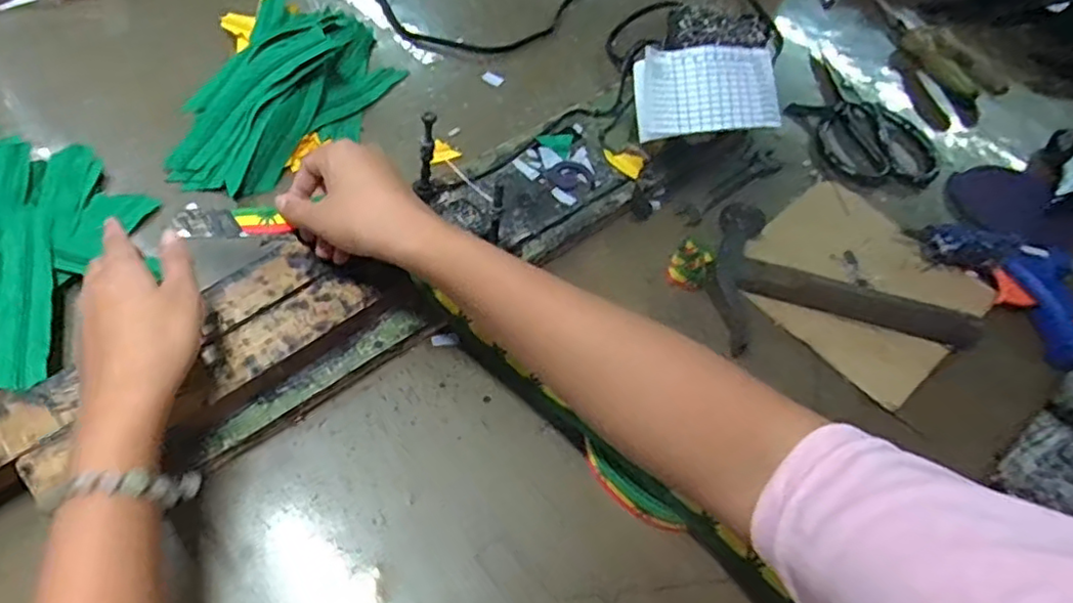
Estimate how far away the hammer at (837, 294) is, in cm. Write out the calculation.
Opposite edges: (720, 213), (976, 343)
Physical size across the line of sight ≈ 20.8 cm
Size in the image = √((976 - 720)² + (343 - 213)²) = 287 px
Focal length ≈ 640 px
Distance = focal length × physical size / size in the image = 640 × 20.8 / 287 = 46.4 cm
